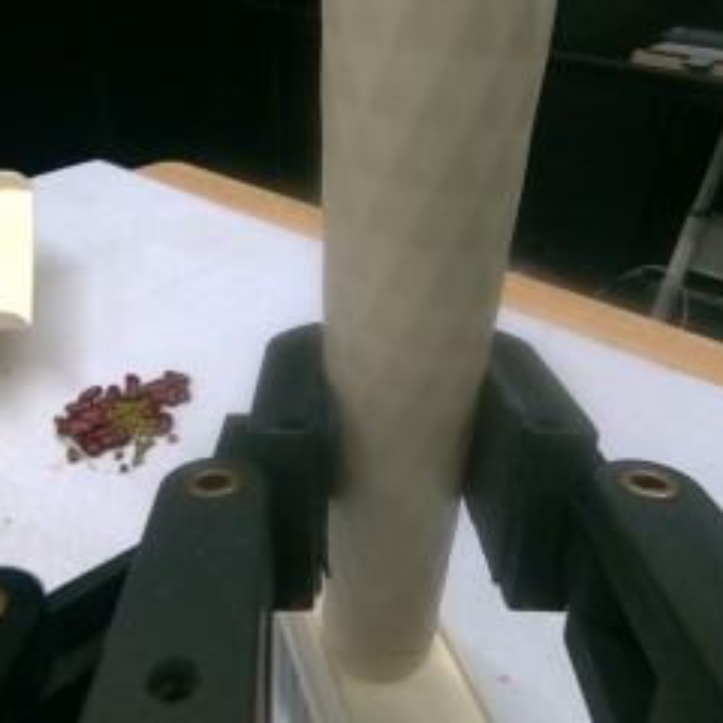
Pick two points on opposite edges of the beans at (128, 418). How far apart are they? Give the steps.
Physical span ≈ 5.9 cm
Endpoints: (55, 424), (169, 415)
Span in the image = sqrt((169 - 55)^2 + (424 - 415)^2) = 114 px
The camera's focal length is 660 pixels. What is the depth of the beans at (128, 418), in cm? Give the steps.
Distance = focal length * physical span / span in the image = 660 * 5.9 / 114 = 34.2 cm
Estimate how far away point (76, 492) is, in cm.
30.7
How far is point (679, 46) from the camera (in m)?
1.165
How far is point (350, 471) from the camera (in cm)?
9.2
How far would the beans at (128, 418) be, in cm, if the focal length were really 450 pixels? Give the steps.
Distance = focal length * physical span / span in the image = 450 * 5.9 / 114 = 23.3 cm
